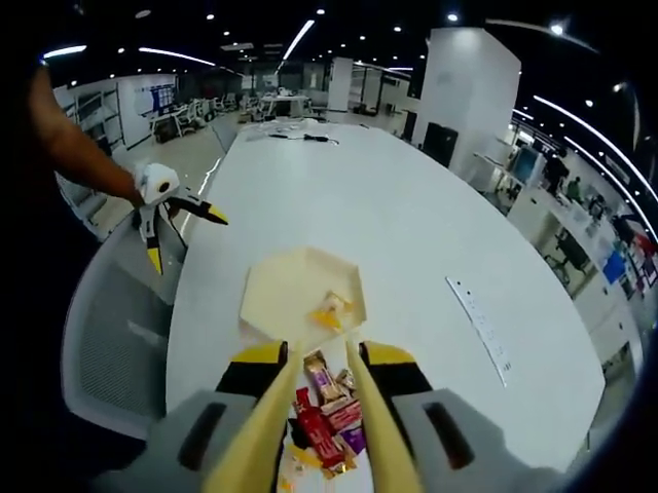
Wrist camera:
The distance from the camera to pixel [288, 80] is 469.6 cm.
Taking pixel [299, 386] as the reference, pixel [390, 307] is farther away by 11.7 cm.
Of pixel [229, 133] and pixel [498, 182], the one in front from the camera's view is pixel [229, 133].
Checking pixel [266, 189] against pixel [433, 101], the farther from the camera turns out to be pixel [433, 101].
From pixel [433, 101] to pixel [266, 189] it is 308.4 cm.
